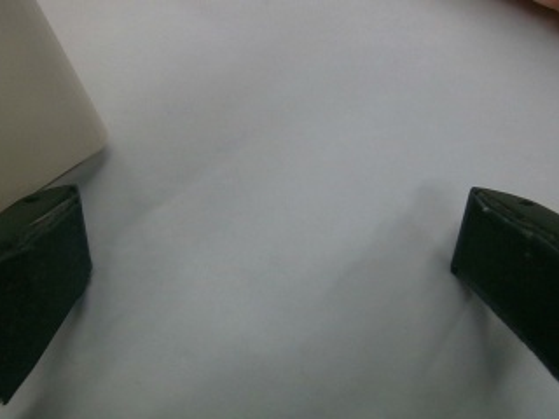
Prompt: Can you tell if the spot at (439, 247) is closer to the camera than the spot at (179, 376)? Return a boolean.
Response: false

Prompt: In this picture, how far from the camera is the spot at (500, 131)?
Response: 12.7 cm

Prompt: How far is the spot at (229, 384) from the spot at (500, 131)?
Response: 11.2 cm

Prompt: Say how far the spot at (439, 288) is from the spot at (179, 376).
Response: 6.9 cm

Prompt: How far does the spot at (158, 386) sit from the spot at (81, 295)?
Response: 2.7 cm

